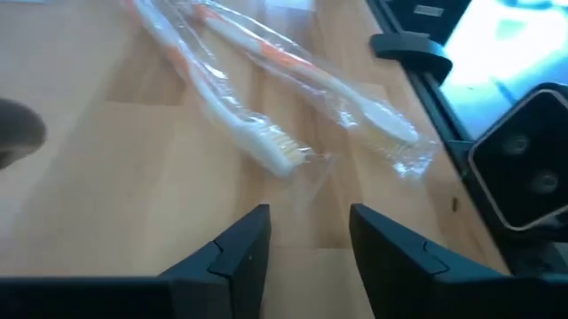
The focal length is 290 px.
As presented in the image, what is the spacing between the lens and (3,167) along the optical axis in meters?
0.111

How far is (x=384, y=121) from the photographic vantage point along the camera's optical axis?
14.1 centimetres

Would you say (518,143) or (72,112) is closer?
(518,143)

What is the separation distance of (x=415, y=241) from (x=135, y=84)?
15.1 centimetres

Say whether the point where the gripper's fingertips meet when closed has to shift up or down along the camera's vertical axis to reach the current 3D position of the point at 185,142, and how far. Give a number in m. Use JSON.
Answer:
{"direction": "up", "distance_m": 0.028}

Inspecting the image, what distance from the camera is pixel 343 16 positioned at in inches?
9.61

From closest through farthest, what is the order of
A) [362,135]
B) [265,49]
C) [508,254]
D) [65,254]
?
[65,254] < [508,254] < [362,135] < [265,49]

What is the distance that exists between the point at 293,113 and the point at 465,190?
94mm

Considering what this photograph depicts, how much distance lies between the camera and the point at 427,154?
0.144m

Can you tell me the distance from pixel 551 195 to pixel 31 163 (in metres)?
0.198

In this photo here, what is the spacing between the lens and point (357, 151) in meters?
0.144

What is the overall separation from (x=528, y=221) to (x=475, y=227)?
0.020m

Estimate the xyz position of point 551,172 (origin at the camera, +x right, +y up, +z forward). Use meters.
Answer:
(0.095, -0.004, 0.102)

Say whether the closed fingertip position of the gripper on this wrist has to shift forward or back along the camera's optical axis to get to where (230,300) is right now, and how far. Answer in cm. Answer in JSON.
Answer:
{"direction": "back", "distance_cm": 5.3}

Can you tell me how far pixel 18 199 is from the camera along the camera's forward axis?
4.09 inches

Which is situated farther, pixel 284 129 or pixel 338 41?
pixel 338 41

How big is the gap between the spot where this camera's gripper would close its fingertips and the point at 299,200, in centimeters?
1.3

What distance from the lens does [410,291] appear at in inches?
2.57

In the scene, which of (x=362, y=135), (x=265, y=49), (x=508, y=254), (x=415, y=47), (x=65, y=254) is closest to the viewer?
(x=65, y=254)

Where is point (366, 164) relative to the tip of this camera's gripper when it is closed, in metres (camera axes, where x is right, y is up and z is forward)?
(0.029, 0.018, 0.030)

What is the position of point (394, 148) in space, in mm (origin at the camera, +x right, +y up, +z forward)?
(54, 7, 142)

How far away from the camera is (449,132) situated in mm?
163

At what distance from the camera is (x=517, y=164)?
0.113 meters

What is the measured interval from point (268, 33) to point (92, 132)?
134mm

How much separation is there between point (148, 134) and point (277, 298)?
0.092m

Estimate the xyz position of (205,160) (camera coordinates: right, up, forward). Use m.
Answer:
(-0.036, 0.001, 0.127)

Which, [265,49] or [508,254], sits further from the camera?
[265,49]
